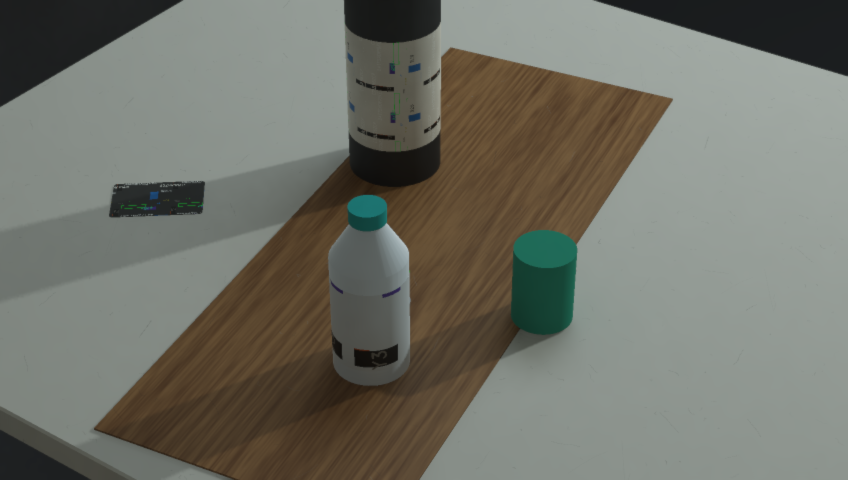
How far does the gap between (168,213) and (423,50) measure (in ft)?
0.921

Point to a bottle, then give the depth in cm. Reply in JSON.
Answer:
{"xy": [369, 297], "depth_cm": 120.0}

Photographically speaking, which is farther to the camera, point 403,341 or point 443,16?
point 443,16

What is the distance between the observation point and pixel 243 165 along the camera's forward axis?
4.968 ft

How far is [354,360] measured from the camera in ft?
4.070

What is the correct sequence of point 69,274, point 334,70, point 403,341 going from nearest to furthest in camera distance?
point 403,341 → point 69,274 → point 334,70

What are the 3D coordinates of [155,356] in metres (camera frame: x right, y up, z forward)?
(-0.221, -0.096, 1.286)

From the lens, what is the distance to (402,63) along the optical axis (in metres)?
1.402

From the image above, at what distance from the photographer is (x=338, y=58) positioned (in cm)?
168.1

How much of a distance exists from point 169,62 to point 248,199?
27.9 cm

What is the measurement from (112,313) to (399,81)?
32.9 centimetres

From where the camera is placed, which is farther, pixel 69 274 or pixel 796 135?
pixel 796 135

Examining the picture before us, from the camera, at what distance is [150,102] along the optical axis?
1609 millimetres

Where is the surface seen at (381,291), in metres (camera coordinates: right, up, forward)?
(-0.033, -0.039, 1.199)

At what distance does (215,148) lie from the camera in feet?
5.048

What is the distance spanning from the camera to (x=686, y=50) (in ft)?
5.558

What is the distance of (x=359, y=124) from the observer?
145.5 centimetres

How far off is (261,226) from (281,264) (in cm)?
6.5
